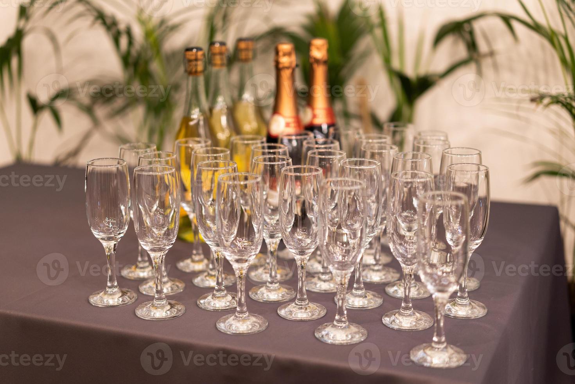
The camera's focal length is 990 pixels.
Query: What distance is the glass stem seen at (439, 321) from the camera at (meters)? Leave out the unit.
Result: 1.15
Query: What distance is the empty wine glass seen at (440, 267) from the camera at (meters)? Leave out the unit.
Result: 1.13
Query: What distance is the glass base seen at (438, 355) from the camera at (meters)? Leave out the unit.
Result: 1.13
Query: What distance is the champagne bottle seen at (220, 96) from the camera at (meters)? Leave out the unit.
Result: 1.65
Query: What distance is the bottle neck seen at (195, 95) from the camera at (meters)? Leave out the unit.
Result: 1.59
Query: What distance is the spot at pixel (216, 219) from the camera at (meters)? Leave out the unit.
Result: 1.21
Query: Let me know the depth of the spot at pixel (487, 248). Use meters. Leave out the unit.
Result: 1.50
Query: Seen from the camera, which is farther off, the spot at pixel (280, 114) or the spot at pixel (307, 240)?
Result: spot at pixel (280, 114)
